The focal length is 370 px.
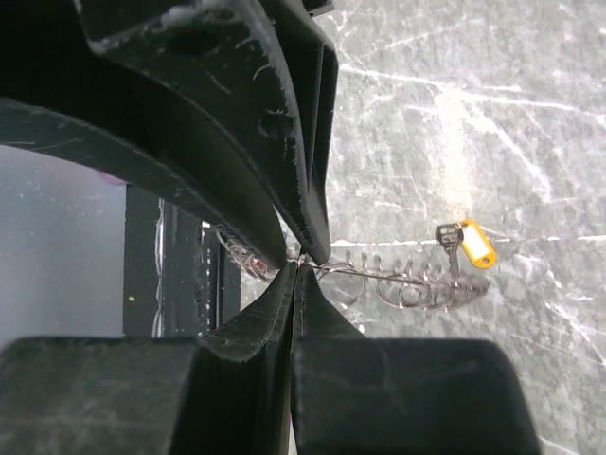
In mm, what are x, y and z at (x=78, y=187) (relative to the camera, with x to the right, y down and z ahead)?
(-308, -51, 490)

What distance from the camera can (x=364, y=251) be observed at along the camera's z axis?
0.38 m

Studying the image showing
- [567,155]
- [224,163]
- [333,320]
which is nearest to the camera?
[333,320]

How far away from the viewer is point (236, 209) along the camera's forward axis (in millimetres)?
121

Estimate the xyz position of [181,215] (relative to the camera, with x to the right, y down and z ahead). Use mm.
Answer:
(-153, -12, 441)

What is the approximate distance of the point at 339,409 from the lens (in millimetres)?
30

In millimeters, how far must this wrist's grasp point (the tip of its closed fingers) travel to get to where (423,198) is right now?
255

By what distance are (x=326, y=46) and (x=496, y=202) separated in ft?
0.95

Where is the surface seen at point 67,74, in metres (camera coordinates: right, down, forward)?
(-0.044, -0.028, 0.067)

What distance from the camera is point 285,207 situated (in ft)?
0.38

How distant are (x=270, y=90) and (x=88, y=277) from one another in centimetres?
49.1

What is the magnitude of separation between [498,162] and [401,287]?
152 millimetres

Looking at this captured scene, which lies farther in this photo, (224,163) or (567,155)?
(567,155)

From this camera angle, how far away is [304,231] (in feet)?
0.42

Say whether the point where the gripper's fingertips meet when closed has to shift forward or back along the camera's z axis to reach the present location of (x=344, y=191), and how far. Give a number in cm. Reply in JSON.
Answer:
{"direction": "forward", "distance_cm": 24.5}

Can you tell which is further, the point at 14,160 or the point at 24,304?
the point at 14,160

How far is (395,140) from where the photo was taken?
0.39 meters

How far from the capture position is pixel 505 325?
1.111 feet

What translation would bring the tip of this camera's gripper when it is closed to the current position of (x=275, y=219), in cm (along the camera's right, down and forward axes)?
(-0.9, -2.1, 0.1)

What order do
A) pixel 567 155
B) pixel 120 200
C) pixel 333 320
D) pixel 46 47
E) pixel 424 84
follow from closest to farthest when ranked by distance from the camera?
pixel 46 47 → pixel 333 320 → pixel 567 155 → pixel 424 84 → pixel 120 200

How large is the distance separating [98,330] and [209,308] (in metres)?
0.16

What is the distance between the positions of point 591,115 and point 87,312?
0.59 m

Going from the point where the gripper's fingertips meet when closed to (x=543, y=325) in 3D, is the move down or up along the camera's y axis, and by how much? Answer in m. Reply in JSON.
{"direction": "down", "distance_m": 0.071}

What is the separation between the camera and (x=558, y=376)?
0.32 m

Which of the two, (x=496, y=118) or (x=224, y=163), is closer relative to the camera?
(x=224, y=163)

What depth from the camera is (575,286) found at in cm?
32.7

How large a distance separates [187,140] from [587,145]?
0.38 metres
